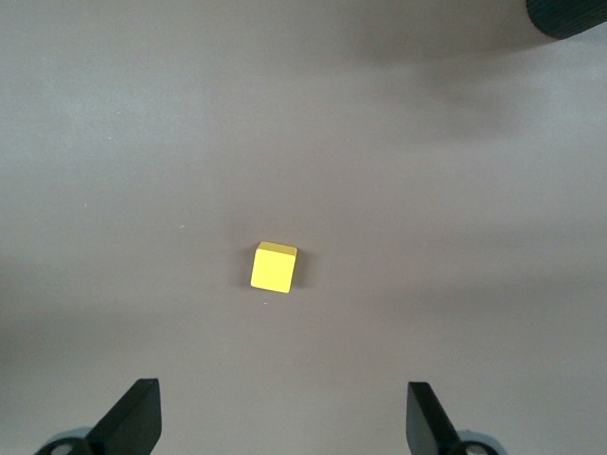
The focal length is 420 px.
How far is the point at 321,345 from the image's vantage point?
0.592m

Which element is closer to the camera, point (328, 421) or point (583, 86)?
point (583, 86)

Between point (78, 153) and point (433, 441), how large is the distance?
22.64 inches

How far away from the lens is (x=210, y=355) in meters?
0.599

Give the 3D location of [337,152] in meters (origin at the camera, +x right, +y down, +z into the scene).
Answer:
(0.044, -0.097, 0.547)

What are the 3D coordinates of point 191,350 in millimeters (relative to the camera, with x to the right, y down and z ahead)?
(-160, 176, 599)

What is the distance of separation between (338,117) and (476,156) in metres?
0.187

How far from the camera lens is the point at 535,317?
576 millimetres

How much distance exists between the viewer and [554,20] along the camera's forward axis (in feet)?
1.554

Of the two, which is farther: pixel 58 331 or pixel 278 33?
pixel 58 331

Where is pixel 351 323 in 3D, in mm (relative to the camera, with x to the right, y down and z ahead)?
(67, 134, 585)

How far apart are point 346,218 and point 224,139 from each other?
7.49 inches

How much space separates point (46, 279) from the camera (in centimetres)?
58.7

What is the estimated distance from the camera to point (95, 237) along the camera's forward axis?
575mm

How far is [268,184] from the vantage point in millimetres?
557

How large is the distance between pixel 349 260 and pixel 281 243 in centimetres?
9.4

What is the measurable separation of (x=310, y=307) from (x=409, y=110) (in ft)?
0.966

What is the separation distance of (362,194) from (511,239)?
0.699ft

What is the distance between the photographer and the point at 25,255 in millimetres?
582

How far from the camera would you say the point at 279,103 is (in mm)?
539

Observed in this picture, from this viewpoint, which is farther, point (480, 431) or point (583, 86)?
point (480, 431)
